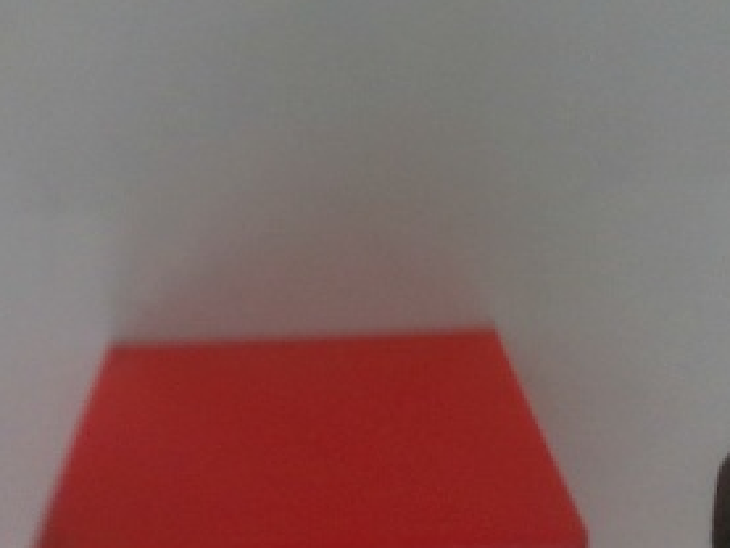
### Find the distance between the point at <80, 27> and the camera. Measure in meters.
around 0.143 m

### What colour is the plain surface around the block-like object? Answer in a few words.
Pale grey

### How far does the camera sit from the red cube at pixel <307, 515> in meters?
around 0.114 m

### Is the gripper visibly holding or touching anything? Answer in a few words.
No, nothing visible

### Checking: how far is the red cube at pixel <307, 515> from the point at <46, 227> in meters?
around 0.058 m

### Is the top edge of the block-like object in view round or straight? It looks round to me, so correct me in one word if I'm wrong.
Straight

